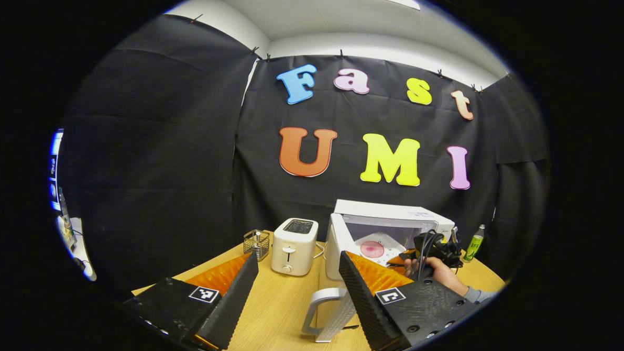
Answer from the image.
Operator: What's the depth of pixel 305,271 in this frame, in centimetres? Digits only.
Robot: 41.5
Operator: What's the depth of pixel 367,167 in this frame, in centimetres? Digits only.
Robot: 82.3
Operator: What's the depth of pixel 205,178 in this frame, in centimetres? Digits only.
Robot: 68.1
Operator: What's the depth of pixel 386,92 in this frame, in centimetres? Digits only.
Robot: 81.7
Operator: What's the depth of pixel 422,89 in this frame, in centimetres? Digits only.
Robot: 76.4
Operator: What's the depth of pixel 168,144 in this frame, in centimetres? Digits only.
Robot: 51.6
